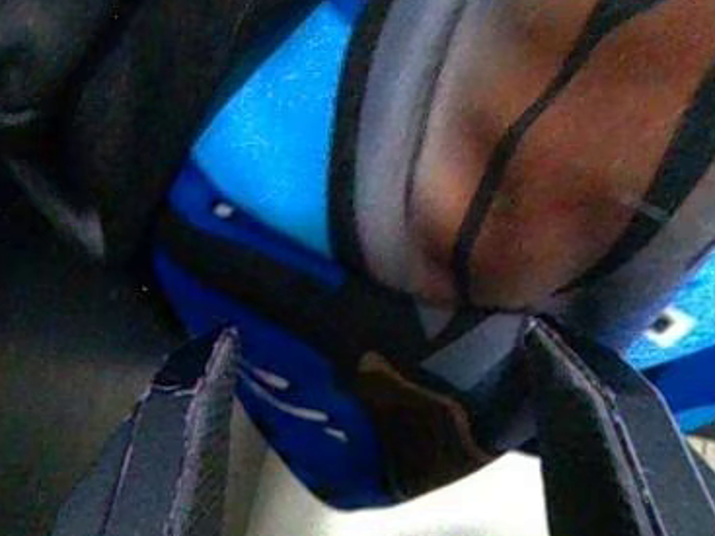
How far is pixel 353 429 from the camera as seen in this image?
0.169 metres

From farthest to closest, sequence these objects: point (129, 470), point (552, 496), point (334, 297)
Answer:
point (334, 297) → point (552, 496) → point (129, 470)

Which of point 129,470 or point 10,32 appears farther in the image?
point 10,32

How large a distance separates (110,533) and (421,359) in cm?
7.8

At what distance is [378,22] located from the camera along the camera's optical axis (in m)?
0.103

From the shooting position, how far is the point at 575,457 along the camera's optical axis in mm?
93

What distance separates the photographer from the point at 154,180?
0.136 meters

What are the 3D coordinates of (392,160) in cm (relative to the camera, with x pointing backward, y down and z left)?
(-11.3, -1.5, -0.5)

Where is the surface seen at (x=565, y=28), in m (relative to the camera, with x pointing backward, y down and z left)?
(-0.093, -0.027, -0.024)

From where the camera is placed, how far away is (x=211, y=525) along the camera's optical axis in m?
0.089

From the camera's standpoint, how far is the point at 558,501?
10.0 cm

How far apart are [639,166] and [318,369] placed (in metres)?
0.078

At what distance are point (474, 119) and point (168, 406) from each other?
53 millimetres

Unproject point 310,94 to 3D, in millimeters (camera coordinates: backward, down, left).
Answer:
(-113, -25, 7)

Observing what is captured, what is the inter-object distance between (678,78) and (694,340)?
0.160 feet

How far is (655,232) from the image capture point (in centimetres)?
10.2

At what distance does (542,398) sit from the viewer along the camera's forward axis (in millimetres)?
101

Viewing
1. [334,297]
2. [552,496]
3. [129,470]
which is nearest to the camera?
[129,470]

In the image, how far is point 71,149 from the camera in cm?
14.1

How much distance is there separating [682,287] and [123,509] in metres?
0.078

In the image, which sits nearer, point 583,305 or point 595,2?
point 595,2

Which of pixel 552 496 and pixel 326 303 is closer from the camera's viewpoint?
pixel 552 496

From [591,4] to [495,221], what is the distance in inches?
1.23
